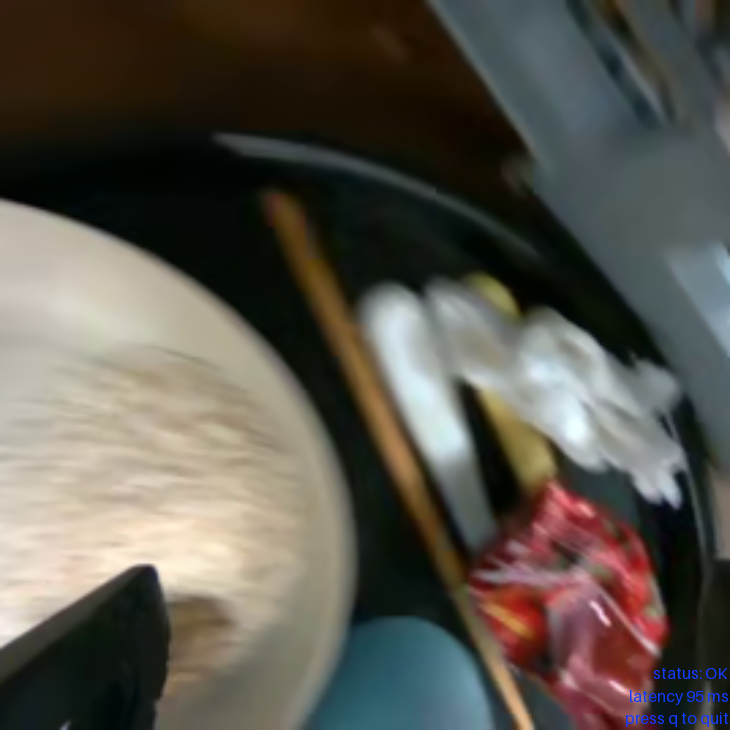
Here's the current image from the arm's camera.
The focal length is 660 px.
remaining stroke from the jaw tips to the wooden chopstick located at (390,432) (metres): 0.124
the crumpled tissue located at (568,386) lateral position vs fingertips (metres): 0.042 right
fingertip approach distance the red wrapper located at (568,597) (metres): 0.104
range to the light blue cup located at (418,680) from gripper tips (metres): 0.170
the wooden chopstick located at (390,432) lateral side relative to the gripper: left
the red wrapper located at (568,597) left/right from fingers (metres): 0.046 right
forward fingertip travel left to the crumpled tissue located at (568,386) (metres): 0.120
